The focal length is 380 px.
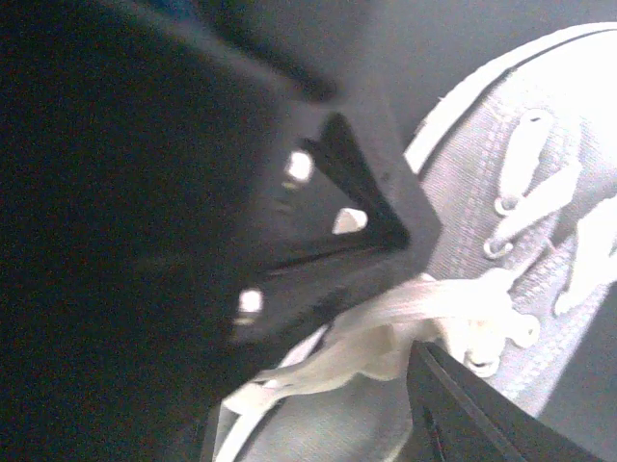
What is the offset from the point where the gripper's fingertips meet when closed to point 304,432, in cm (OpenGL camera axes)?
(-0.3, -2.9, -2.1)

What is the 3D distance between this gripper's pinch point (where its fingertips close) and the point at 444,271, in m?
0.058

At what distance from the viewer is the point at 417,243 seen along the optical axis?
93 mm

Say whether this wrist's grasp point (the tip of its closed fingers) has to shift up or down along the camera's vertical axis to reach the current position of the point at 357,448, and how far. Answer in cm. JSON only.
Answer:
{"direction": "down", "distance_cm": 3.3}

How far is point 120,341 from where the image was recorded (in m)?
0.044

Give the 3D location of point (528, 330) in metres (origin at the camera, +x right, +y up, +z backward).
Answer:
(0.064, -0.028, -0.106)

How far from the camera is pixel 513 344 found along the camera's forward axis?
10.6 centimetres

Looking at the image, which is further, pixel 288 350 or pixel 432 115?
pixel 432 115

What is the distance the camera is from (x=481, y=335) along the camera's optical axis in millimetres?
102

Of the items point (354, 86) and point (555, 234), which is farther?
point (555, 234)

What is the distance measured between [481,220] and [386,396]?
0.066m

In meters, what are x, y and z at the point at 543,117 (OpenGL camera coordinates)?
(0.085, 0.041, -0.133)

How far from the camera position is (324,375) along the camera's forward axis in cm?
10.7

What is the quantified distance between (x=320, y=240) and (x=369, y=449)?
0.070m

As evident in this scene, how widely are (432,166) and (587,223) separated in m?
0.051

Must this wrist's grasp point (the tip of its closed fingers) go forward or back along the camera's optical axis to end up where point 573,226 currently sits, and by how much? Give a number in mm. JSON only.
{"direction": "forward", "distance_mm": 22}

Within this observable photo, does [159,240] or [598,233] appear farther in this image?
[598,233]

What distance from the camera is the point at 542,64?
14.4 cm

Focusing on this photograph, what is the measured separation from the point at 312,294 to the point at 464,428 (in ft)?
0.112

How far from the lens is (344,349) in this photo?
0.331 ft

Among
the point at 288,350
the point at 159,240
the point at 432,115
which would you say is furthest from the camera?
the point at 432,115

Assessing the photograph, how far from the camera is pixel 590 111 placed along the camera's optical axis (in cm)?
13.4

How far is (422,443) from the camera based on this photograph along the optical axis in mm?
90

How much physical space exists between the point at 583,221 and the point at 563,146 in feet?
0.095

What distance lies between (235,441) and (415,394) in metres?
0.064

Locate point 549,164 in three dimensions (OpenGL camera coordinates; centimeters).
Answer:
(8.3, 2.3, -12.7)

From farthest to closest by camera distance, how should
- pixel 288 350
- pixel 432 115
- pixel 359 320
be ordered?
pixel 432 115, pixel 359 320, pixel 288 350
